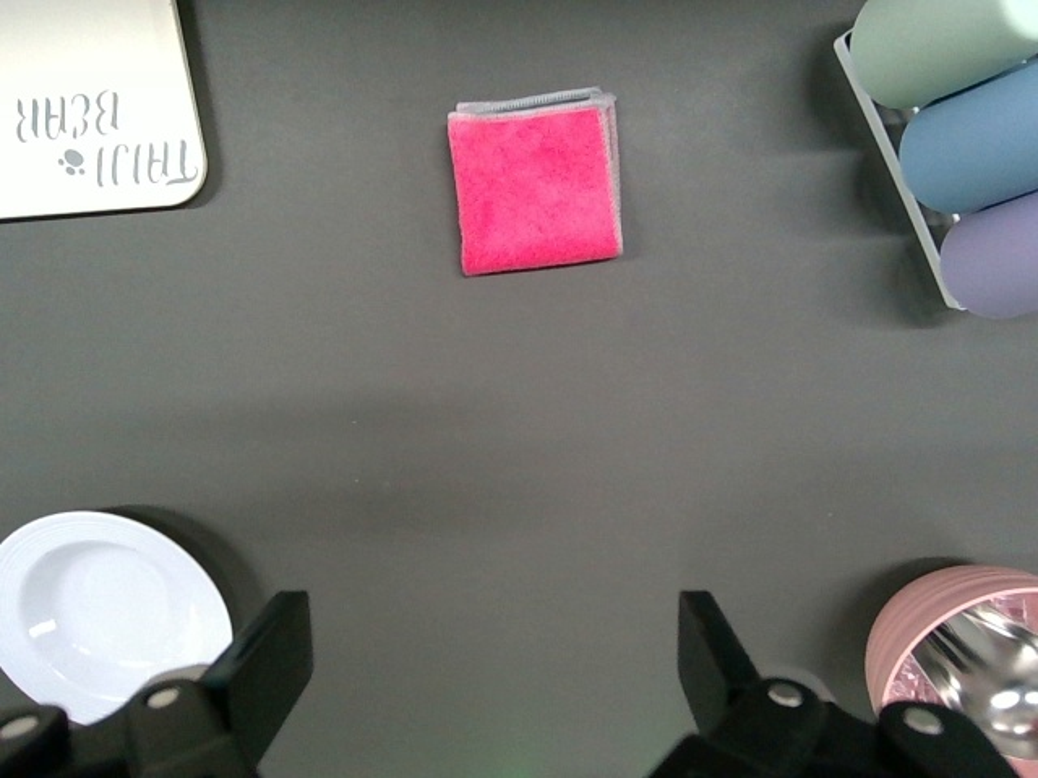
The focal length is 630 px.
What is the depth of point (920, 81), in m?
0.372
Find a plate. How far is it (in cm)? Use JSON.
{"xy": [98, 608], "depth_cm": 56.5}
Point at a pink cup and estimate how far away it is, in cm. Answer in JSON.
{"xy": [956, 650], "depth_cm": 51.1}
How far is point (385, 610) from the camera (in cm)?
56.5
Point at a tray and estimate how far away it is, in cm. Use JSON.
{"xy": [98, 115], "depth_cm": 46.8}
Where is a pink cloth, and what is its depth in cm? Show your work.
Location: (537, 188)
Edge pixels: (529, 97), (546, 266)
Apparent size = √((546 - 529)² + (266 - 97)²) = 170 px
True size ≈ 12.2 cm
Distance = focal length × true size / apparent size = 630 × 12.2 / 170 = 45.2 cm
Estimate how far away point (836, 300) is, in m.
0.490
